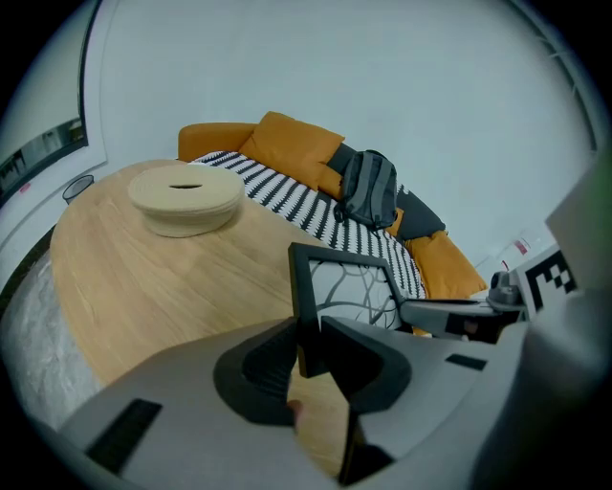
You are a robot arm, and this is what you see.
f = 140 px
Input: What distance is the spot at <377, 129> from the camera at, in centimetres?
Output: Maybe 69.8 cm.
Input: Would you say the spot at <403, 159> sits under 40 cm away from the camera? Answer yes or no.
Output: no
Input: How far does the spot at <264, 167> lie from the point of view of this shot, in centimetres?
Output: Its depth is about 71.7 cm.
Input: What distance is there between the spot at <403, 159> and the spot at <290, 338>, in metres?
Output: It comes to 1.106 m.
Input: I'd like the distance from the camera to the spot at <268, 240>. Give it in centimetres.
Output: It's roughly 32.6 cm from the lens.
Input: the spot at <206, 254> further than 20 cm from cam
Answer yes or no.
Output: yes
